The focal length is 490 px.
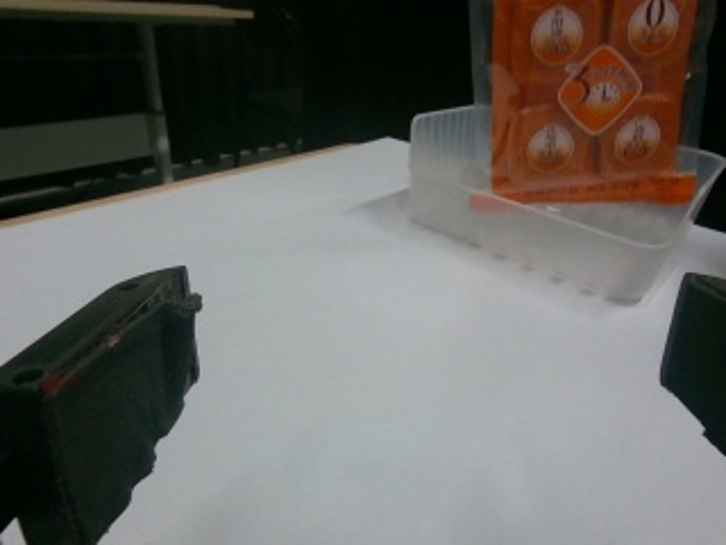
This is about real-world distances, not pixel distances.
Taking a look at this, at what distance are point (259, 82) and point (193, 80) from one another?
340 mm

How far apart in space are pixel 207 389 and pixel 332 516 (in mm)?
97

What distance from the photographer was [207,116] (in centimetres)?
246.9

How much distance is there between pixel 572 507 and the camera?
0.206 metres

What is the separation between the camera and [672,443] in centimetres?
23.9

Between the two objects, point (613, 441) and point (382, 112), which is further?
point (382, 112)

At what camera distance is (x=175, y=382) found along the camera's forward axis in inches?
3.39

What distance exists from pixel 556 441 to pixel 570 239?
0.558 ft

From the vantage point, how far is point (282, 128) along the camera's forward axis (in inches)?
111.47

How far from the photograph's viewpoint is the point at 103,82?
184.3 cm

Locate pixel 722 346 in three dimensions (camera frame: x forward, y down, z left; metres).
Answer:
(0.071, 0.011, -0.054)

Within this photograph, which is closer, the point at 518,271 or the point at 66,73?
the point at 518,271

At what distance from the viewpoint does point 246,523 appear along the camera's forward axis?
193 mm

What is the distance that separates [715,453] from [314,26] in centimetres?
151.1

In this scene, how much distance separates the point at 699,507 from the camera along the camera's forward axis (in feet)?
0.683

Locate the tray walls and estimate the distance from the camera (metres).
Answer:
(584, 244), 0.351 metres

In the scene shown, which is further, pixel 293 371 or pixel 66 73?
pixel 66 73

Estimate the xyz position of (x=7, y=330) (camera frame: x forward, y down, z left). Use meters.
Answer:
(0.289, 0.033, 0.203)
